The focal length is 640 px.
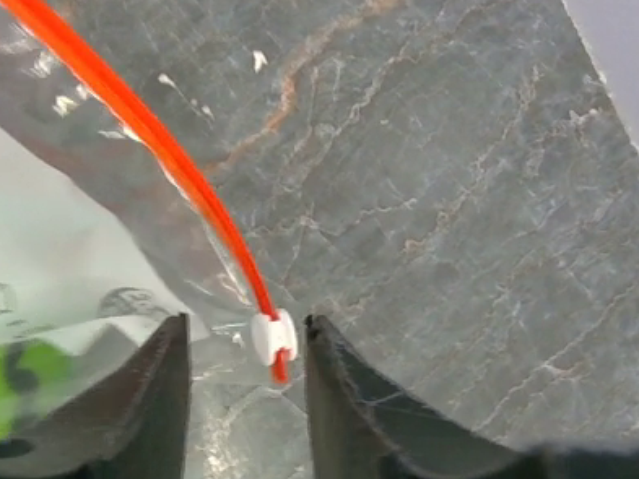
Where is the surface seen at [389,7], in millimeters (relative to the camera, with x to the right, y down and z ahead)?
(36, -123, 342)

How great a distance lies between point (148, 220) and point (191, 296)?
0.04 metres

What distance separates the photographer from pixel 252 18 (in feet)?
1.04

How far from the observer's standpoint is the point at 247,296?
0.945ft

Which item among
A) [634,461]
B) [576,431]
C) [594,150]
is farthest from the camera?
[594,150]

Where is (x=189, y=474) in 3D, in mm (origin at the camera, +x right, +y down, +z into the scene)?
(-56, 101, 265)

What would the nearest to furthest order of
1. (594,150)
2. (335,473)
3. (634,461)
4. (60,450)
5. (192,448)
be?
(634,461), (60,450), (335,473), (192,448), (594,150)

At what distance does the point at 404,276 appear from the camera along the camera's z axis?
31.3cm

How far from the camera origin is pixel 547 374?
1.067 ft

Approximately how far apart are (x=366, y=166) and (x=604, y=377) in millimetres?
161

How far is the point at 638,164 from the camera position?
36.9 centimetres

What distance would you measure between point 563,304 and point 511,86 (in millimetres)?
119

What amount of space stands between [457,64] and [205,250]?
169 millimetres

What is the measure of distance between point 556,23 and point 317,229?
190 mm

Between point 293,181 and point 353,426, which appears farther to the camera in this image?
point 293,181

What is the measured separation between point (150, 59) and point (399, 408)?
250 millimetres

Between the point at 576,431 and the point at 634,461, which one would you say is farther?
the point at 576,431

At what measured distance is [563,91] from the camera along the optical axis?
1.193ft

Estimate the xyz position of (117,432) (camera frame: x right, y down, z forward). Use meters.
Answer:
(-0.026, 0.025, 0.078)

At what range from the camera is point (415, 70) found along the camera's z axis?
1.110 ft

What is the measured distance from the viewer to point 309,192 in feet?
1.01

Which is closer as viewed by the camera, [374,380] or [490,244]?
[374,380]

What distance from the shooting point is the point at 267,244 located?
0.971 ft
